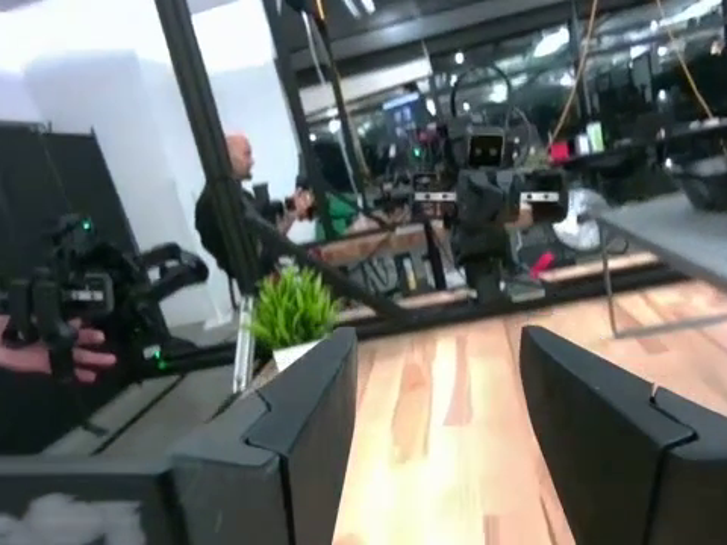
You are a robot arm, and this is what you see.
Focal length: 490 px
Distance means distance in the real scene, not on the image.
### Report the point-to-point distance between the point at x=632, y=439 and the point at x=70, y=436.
343.6cm

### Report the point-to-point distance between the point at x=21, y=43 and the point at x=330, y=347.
447.1cm

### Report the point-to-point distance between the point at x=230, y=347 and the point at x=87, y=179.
314.2cm

